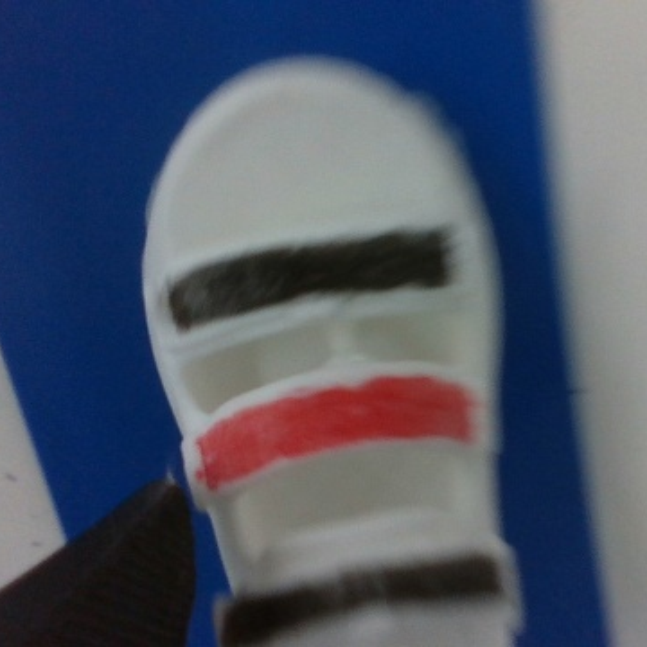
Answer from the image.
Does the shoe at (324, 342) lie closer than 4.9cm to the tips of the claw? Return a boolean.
True
